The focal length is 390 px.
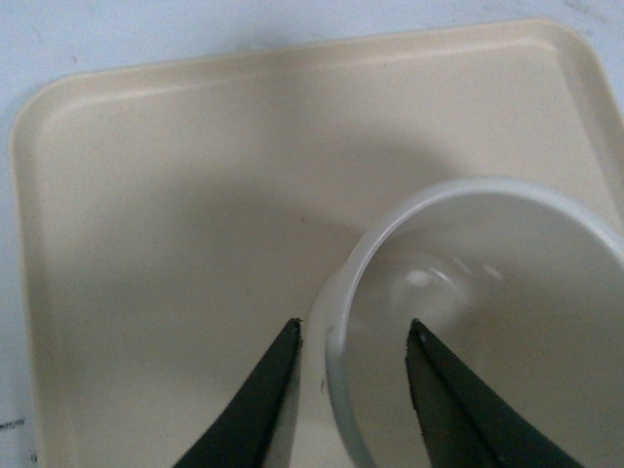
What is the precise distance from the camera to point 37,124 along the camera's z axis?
17.6cm

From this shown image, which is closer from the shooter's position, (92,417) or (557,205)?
(557,205)

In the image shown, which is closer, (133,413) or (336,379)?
(336,379)

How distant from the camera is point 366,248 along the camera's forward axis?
0.097m

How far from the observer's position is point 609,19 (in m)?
0.231

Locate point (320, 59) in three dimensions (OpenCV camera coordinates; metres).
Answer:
(0.004, -0.094, 0.202)

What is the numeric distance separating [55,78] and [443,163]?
0.639 feet

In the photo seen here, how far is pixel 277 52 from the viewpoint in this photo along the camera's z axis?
195 millimetres

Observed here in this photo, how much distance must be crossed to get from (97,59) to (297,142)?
0.108 m

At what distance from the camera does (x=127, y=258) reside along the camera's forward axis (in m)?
0.170

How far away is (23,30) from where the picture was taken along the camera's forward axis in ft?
0.622

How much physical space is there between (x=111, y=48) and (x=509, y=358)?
0.235 m

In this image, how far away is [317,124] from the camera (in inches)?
7.69

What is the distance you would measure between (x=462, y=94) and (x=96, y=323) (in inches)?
8.33

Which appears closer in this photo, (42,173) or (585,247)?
(585,247)

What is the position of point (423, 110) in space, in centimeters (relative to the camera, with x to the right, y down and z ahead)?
(5.9, -6.8, 20.4)

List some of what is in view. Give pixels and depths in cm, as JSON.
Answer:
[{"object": "plate", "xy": [175, 195], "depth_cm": 17.9}, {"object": "mug", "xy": [488, 292], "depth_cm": 16.6}]

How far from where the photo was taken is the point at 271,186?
0.185 metres
